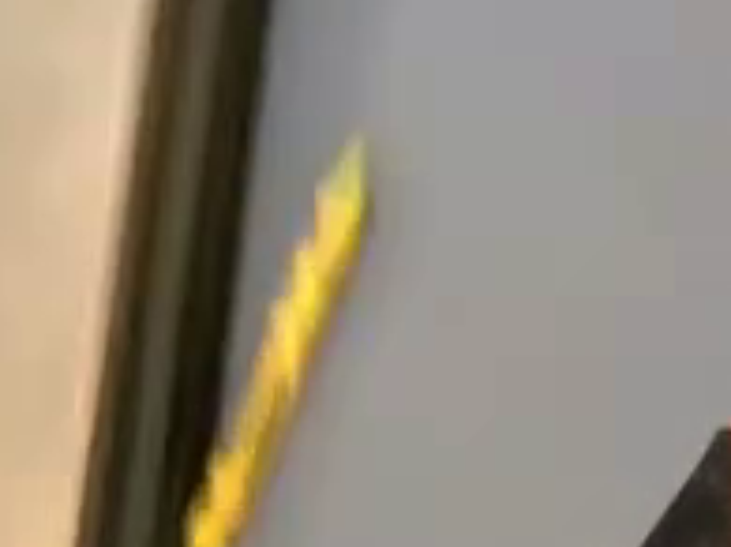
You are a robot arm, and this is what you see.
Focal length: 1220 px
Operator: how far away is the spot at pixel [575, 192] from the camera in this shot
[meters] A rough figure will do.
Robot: 0.24 m
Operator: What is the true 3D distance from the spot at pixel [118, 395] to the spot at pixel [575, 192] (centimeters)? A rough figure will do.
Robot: 11 cm
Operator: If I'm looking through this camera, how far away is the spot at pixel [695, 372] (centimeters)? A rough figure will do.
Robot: 23 cm
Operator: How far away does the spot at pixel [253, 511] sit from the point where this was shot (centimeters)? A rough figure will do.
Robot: 27 cm
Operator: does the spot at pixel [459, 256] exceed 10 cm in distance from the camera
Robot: yes
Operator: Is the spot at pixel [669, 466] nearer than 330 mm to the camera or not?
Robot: yes
